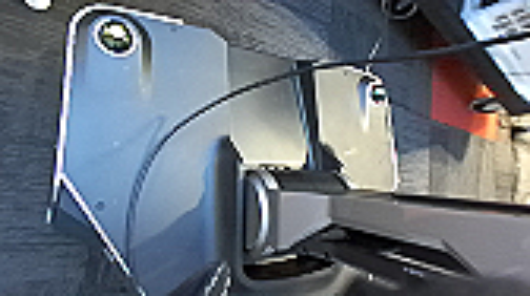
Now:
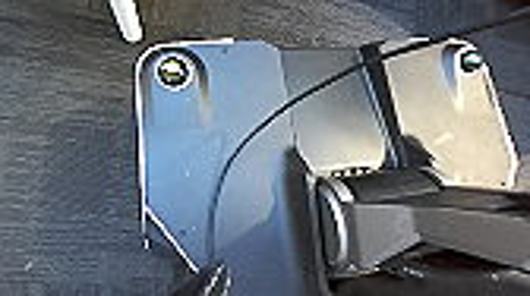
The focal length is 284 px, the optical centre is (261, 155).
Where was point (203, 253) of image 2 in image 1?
[122, 229]
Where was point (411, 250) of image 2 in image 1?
[323, 231]
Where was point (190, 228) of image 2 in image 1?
[111, 201]
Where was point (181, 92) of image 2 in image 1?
[121, 60]
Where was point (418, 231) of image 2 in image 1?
[330, 215]
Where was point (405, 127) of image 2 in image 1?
[324, 137]
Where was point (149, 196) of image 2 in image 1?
[67, 162]
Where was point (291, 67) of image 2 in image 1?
[235, 63]
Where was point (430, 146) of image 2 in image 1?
[341, 156]
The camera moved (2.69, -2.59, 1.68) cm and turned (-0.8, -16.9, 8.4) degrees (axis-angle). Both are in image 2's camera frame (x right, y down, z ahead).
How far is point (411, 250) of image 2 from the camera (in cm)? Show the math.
Same point in image 1: (323, 231)
Lens distortion: small
With the camera's turn undone = (323, 231) rotated by (0.8, 16.9, -8.4) degrees = (431, 218)
Parallax in y = 218 - 250 = -32 px
Pixels from centre = 218 - 155 = 63 px
Depth = (focal length · move down - pixels from centre · move ahead) / parallax = (284 · (-2.59) - 63 · 1.68) / (-32) = (-735.56 - 105.84) / (-32) = -841.4 / (-32) = 26.3 cm
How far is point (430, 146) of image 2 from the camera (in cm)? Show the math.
Same point in image 1: (341, 156)
Lens distortion: small
With the camera's turn undone = (341, 156) rotated by (0.8, 16.9, -8.4) degrees = (441, 132)
Parallax in y = 132 - 146 = -14 px
Pixels from centre = 132 - 155 = -23 px
Depth = (focal length · move down - pixels from centre · move ahead) / parallax = (284 · (-2.59) - (-23) · 1.68) / (-14) = (-735.56 - (-38.64)) / (-14) = -696.92 / (-14) = 49.8 cm
